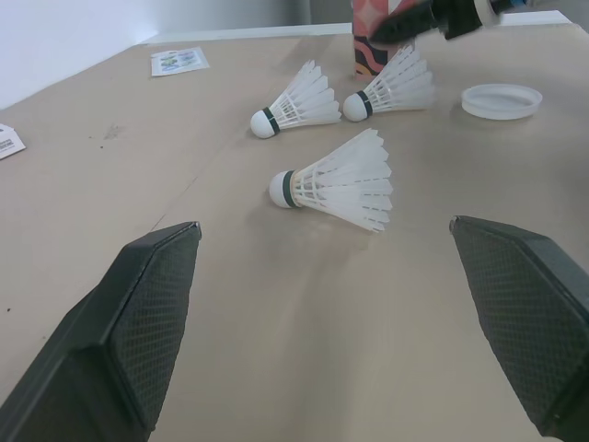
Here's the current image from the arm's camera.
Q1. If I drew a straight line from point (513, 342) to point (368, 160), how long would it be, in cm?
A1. About 16.0 cm

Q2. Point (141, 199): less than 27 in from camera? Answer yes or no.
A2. Yes

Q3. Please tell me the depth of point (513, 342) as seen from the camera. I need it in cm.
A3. About 7.3 cm

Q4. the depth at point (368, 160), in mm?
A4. About 221 mm

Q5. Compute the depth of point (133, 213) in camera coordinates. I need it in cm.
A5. About 27.7 cm

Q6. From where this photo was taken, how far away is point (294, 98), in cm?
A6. About 31.8 cm

